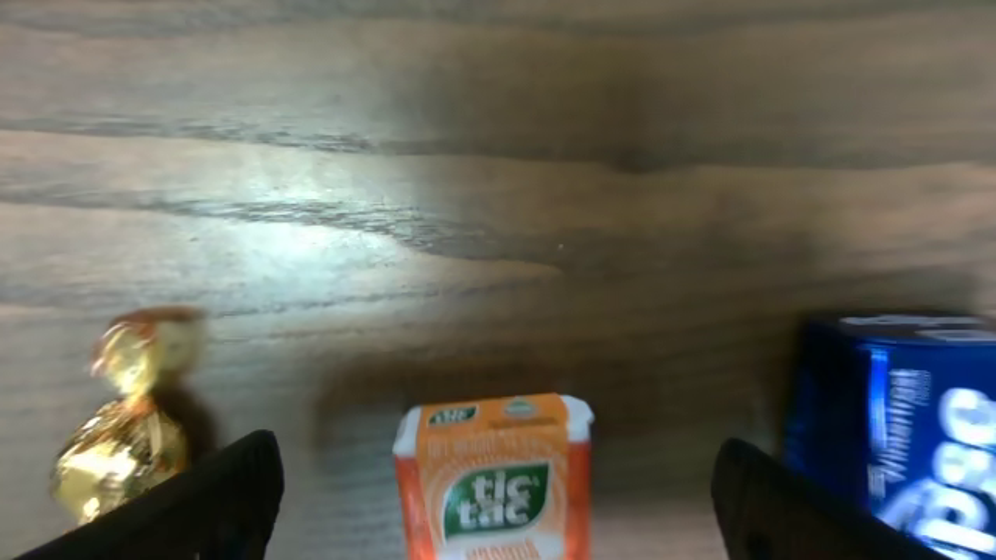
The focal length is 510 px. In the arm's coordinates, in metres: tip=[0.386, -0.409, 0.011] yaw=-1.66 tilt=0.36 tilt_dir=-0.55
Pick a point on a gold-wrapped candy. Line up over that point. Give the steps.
Gold-wrapped candy: pixel (134, 413)
Spot straight below the gripper: (488, 467)
Error right in the image ≈ -0.074 m
Error up in the image ≈ 0.006 m
Image right, in the arm's axes = (cos(yaw), sin(yaw)) = (cos(-1.66), sin(-1.66)) = (-0.089, -0.996)
Image up, in the arm's axes = (-sin(yaw), cos(yaw)) = (0.996, -0.089)
Move = error right * image right + error up * image up = -0.074 * (-0.089, -0.996) + 0.006 * (0.996, -0.089) = (0.013, 0.073) m
New position = tip + move = (0.386, -0.409) + (0.013, 0.073) = (0.399, -0.336) m
Distance to move = sqrt(0.013^2 + 0.073^2) = 0.074 m
Lined up already (within 0.02 m)? 0.074 >= 0.02, so no
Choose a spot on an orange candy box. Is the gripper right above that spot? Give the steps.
Orange candy box: pixel (498, 476)
Spot straight below the gripper: (488, 467)
Error right in the image ≈ 0.002 m
Error up in the image ≈ -0.002 m
Image right, in the arm's axes = (cos(yaw), sin(yaw)) = (cos(-1.66), sin(-1.66)) = (-0.089, -0.996)
Image up, in the arm's axes = (-sin(yaw), cos(yaw)) = (0.996, -0.089)
Move = error right * image right + error up * image up = 0.002 * (-0.089, -0.996) + (-0.002) * (0.996, -0.089) = (-0.002, -0.002) m
New position = tip + move = (0.386, -0.409) + (-0.002, -0.002) = (0.384, -0.411) m
Distance to move = sqrt((-0.002)^2 + (-0.002)^2) = 0.003 m
Lined up (within 0.02 m)? 0.003 < 0.02, so yes
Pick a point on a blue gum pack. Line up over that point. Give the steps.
Blue gum pack: pixel (901, 428)
Spot straight below the gripper: (488, 467)
Error right in the image ≈ 0.079 m
Error up in the image ≈ 0.008 m
Image right, in the arm's axes = (cos(yaw), sin(yaw)) = (cos(-1.66), sin(-1.66)) = (-0.089, -0.996)
Image up, in the arm's axes = (-sin(yaw), cos(yaw)) = (0.996, -0.089)
Move = error right * image right + error up * image up = 0.079 * (-0.089, -0.996) + 0.008 * (0.996, -0.089) = (0.001, -0.079) m
New position = tip + move = (0.386, -0.409) + (0.001, -0.079) = (0.387, -0.488) m
Distance to move = sqrt(0.001^2 + (-0.079)^2) = 0.079 m
Lined up already (within 0.02 m)? 0.079 >= 0.02, so no
